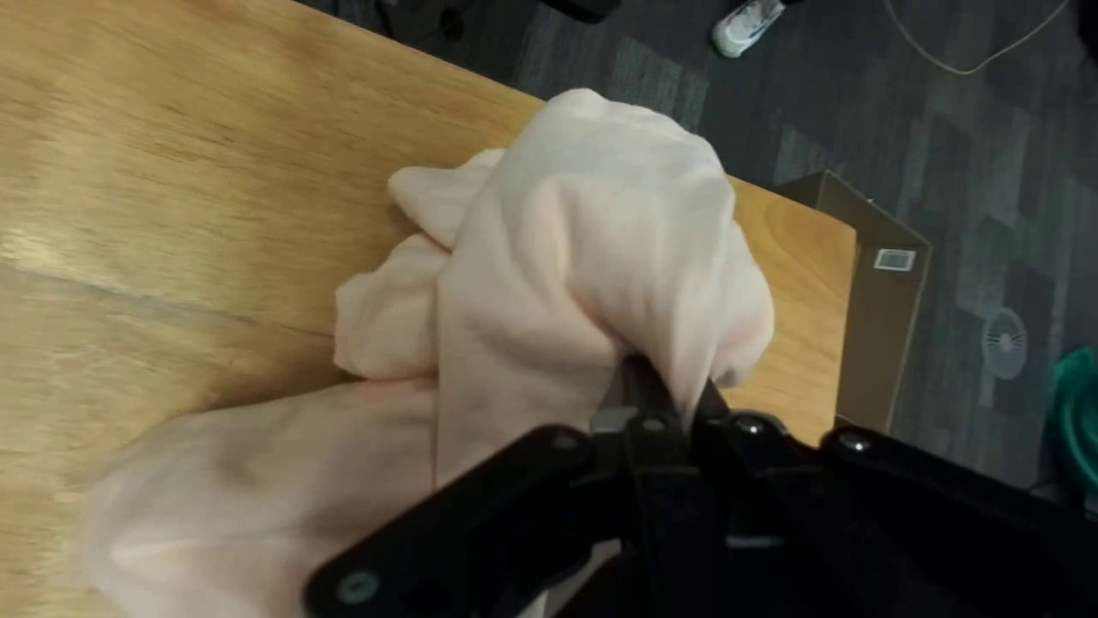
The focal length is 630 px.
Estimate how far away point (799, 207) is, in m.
0.407
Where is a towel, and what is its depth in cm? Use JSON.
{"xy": [577, 264], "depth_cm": 16.1}
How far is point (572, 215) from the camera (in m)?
0.160
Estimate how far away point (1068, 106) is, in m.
2.202
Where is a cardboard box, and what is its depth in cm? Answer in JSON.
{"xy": [894, 250], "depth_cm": 146.6}
